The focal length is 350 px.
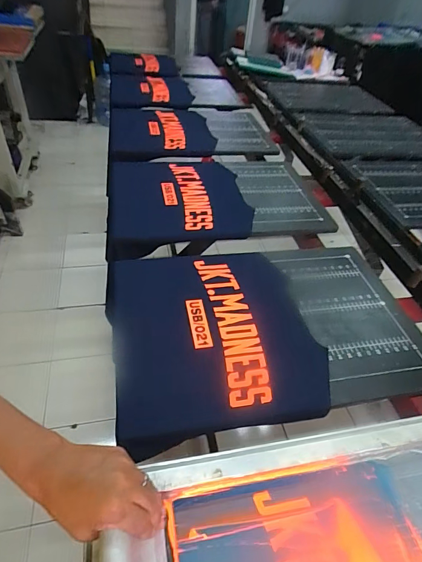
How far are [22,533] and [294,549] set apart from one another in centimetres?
98.0

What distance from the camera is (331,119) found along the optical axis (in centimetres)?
146.4

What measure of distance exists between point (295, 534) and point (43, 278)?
163.5cm

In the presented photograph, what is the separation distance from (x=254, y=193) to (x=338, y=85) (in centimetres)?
132.6

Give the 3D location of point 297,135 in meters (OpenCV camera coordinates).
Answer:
(0.335, -0.561, 1.361)

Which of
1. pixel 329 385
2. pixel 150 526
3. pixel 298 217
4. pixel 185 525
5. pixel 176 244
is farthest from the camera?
pixel 298 217

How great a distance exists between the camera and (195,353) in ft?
2.07

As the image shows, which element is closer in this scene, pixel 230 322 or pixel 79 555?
pixel 230 322

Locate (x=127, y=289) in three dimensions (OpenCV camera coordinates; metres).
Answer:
(-0.177, 0.019, 0.749)

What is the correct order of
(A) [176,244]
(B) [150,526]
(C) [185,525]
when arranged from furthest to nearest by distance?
(A) [176,244] → (C) [185,525] → (B) [150,526]

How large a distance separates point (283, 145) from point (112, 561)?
1.39 metres

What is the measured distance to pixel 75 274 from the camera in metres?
1.80

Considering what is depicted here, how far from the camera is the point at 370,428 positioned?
1.736 ft

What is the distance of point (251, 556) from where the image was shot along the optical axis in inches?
16.87

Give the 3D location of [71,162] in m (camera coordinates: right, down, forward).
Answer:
(-0.966, -0.816, 2.433)

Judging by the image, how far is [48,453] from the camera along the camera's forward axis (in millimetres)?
361

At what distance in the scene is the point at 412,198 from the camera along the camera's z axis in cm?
109.2

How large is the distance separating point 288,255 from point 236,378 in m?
0.37

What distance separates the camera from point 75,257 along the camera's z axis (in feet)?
6.18

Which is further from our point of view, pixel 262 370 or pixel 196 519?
pixel 262 370

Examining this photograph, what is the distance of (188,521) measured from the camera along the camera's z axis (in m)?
0.45

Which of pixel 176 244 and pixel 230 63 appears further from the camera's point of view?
pixel 230 63

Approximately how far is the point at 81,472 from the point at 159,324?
35.2 cm
